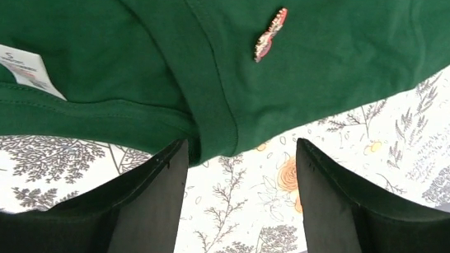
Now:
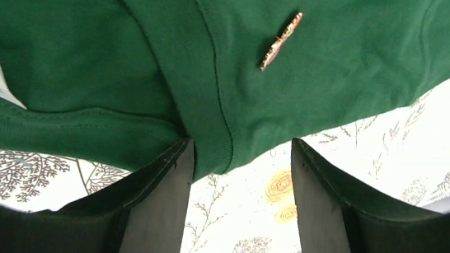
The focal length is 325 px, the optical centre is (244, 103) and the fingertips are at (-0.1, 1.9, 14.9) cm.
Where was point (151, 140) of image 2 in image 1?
[167, 128]
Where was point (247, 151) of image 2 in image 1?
[253, 135]
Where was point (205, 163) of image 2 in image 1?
[212, 145]
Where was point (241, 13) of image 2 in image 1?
[229, 12]
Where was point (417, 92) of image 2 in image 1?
[417, 75]
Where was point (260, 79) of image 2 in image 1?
[258, 70]
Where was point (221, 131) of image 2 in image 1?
[226, 117]
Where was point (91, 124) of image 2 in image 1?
[117, 113]
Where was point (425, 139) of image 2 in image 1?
[445, 126]
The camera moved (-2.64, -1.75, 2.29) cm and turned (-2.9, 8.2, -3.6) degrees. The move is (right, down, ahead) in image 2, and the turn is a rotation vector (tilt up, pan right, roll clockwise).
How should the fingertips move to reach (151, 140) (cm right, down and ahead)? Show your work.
Same point in image 1: (167, 128)
Lens distortion: small
Without the rotation = (167, 128) rotated by (2.9, -8.2, 3.6) degrees = (115, 106)
Shift in x = 115 - 151 = -36 px
Pixels from centre = 115 - 244 = -129 px
Depth = (focal length * move right - pixels from centre * move ahead) / shift = (325 * (-2.64) - (-129) * 2.29) / (-36) = (-858 - (-295.41)) / (-36) = -562.59 / (-36) = 15.6 cm
Right of the camera = (x - centre x) * depth / focal length = (151 - 244) * 15.6 / 325 = -4.5 cm
Down from the camera = (y - centre y) * depth / focal length = (140 - 103) * 15.6 / 325 = 1.8 cm
From the fingertips = (right, down, depth) - fingertips = (-4.5, 1.8, 15.6) - (-0.1, 1.9, 14.9) = (-4.4, -0.1, 0.7) cm
Between the fingers? maybe
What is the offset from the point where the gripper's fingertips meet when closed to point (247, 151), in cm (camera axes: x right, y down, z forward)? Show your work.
Same point in image 1: (253, 135)
Lens distortion: small
Without the rotation = (253, 135) rotated by (2.9, -8.2, 3.6) degrees = (205, 118)
Shift in x = 205 - 247 = -42 px
Pixels from centre = 205 - 244 = -39 px
Depth = (focal length * move right - pixels from centre * move ahead) / shift = (325 * (-2.64) - (-39) * 2.29) / (-42) = (-858 - (-89.31)) / (-42) = -768.69 / (-42) = 18.3 cm
Right of the camera = (x - centre x) * depth / focal length = (247 - 244) * 18.3 / 325 = 0.2 cm
Down from the camera = (y - centre y) * depth / focal length = (151 - 103) * 18.3 / 325 = 2.7 cm
From the fingertips = (right, down, depth) - fingertips = (0.2, 2.7, 18.3) - (-0.1, 1.9, 14.9) = (0.3, 0.8, 3.4) cm
Between the fingers? no
